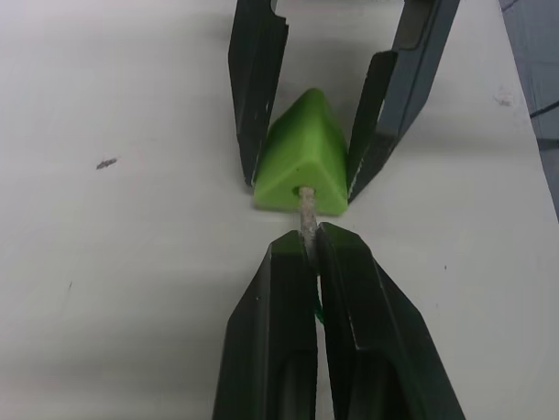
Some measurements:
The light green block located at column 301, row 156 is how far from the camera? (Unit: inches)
4.4
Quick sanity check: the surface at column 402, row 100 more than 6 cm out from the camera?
Yes.
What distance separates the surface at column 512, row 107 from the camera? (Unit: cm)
15.6
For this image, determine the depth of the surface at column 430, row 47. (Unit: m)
0.100
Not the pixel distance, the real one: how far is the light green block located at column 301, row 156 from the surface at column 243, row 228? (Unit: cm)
3.5
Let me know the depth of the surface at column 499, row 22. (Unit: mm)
174
